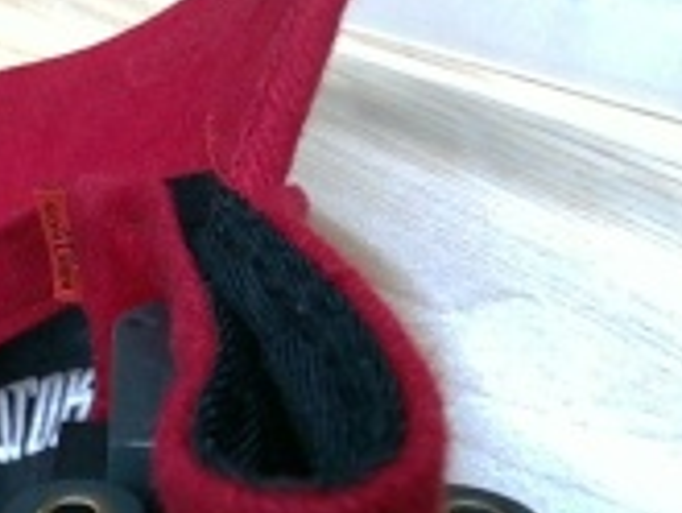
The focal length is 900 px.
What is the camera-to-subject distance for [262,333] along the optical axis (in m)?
0.087

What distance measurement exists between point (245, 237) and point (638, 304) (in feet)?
0.384

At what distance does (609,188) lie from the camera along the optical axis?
0.213 meters

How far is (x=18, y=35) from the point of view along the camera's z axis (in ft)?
0.984

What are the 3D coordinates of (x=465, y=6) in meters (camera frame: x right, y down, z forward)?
(0.027, -0.059, 0.231)

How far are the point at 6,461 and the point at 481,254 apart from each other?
0.113 metres

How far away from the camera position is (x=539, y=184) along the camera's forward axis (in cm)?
21.7

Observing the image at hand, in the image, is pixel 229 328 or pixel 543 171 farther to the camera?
pixel 543 171

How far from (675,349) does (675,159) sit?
0.048 metres

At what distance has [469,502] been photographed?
8.8 cm

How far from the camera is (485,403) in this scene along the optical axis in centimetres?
18.5

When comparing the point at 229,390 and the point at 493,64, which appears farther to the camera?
the point at 493,64

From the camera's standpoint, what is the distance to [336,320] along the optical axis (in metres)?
0.082

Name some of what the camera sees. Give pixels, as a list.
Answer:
- folded red fabric [287, 448]

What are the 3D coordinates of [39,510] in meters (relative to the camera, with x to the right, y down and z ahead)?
(-0.026, 0.022, 0.074)

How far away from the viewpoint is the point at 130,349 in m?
0.108

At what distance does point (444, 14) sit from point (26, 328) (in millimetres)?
128
